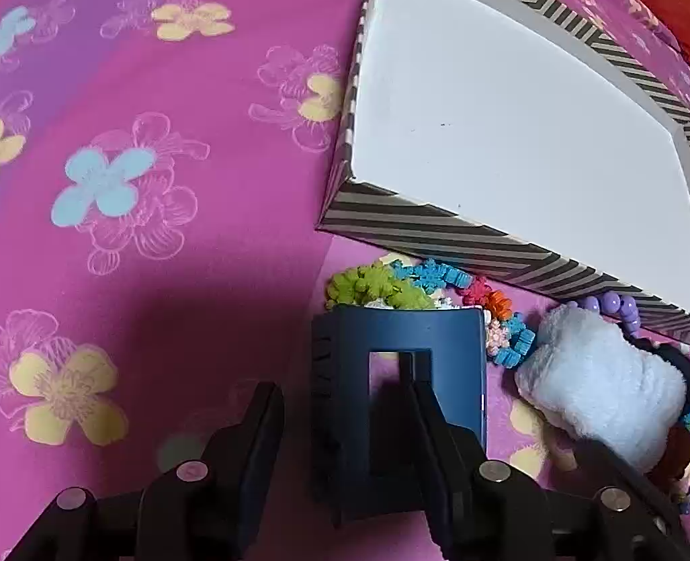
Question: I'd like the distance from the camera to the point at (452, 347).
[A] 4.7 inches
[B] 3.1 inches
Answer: A

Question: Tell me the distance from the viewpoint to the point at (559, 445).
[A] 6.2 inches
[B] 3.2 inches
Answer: A

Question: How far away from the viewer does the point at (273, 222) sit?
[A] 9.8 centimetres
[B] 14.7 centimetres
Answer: B

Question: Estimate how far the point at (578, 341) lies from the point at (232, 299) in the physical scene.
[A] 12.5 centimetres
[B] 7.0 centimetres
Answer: A

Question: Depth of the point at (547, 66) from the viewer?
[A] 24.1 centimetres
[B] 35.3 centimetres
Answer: A

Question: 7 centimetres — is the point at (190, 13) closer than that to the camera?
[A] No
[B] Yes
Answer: A

